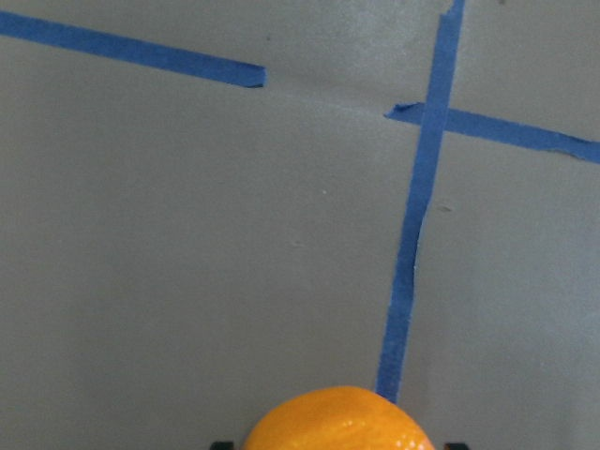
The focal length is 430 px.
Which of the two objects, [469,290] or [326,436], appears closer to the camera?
[326,436]

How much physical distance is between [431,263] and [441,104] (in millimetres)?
68

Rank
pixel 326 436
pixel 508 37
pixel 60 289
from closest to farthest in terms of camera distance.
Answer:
pixel 326 436
pixel 60 289
pixel 508 37

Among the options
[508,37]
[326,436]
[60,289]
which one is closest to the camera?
[326,436]

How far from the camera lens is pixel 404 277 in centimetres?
17.7

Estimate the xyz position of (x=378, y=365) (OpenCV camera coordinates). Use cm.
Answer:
(3.1, 5.7, 17.3)

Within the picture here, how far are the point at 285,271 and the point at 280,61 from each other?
0.09 m

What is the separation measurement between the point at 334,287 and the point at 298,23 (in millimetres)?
111

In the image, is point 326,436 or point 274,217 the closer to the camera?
point 326,436

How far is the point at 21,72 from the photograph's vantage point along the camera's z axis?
17.4 cm

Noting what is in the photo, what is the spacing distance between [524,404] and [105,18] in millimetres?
233

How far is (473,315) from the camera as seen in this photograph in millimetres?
177

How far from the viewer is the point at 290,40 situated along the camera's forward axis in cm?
18.2

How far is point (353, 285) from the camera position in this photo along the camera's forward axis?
175mm

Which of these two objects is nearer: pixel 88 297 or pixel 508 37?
pixel 88 297

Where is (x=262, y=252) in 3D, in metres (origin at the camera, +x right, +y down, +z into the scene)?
(-0.016, 0.012, 0.174)

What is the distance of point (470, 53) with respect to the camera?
0.19 meters

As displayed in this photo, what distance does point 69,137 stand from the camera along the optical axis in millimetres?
173

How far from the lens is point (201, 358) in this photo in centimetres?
16.9

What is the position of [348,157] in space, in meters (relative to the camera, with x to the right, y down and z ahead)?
(0.020, -0.027, 0.180)

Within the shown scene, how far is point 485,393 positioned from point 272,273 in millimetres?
99

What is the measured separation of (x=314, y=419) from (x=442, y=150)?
117mm

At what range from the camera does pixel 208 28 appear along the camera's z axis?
0.593ft
